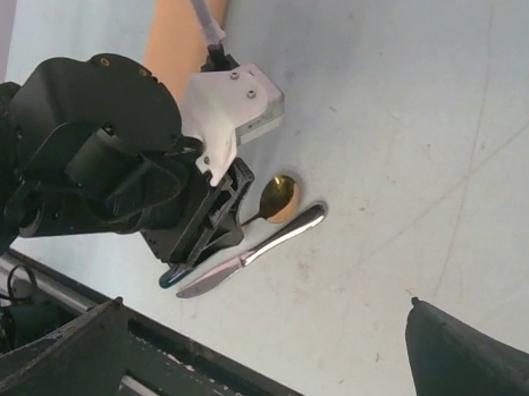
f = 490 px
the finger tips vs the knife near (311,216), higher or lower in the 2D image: Lower
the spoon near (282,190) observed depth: 43.2 cm
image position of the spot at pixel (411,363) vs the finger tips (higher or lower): Lower
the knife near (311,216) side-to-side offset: Right by 3.7 cm
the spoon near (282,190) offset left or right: Right by 1.2 cm
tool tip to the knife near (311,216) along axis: 20.7 cm
